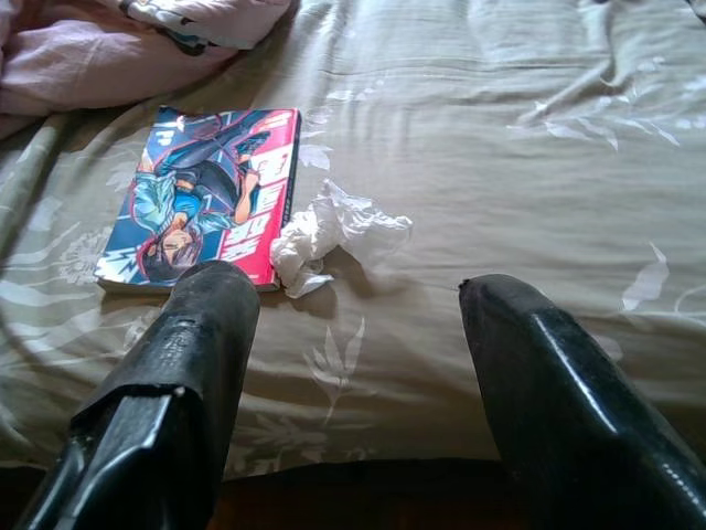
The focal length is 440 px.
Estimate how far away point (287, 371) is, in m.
0.34
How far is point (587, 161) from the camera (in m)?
0.42
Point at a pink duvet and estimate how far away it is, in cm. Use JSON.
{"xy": [72, 54], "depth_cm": 44.1}
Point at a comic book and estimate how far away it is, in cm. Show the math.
Location: (210, 195)
Edges: (125, 199), (289, 202)
Apparent size = sqrt((289 - 125)**2 + (202 - 199)**2) = 164 px
True size ~ 15.1 cm
Depth = focal length * true size / apparent size = 440 * 15.1 / 164 = 40.5 cm
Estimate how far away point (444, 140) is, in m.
0.44
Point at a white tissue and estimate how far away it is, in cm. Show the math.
Location: (344, 220)
Edges: (271, 258), (379, 209)
Apparent size = sqrt((379 - 271)**2 + (258 - 209)**2) = 119 px
True size ~ 9.4 cm
Depth = focal length * true size / apparent size = 440 * 9.4 / 119 = 34.8 cm
